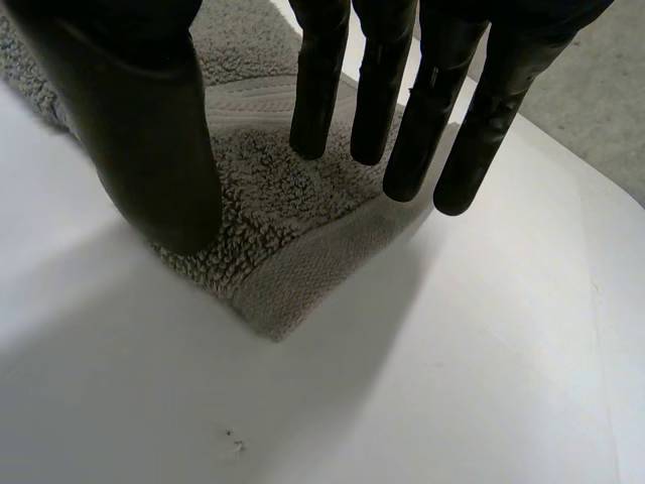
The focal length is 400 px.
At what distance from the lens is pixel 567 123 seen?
578 mm

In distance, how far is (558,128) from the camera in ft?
1.919

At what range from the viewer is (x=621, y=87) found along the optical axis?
1.748 ft

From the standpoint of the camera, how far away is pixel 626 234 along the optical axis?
0.441 m

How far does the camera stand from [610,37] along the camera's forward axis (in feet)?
1.699

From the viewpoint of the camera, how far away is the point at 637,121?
540 millimetres

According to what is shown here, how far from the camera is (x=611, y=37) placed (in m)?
0.517
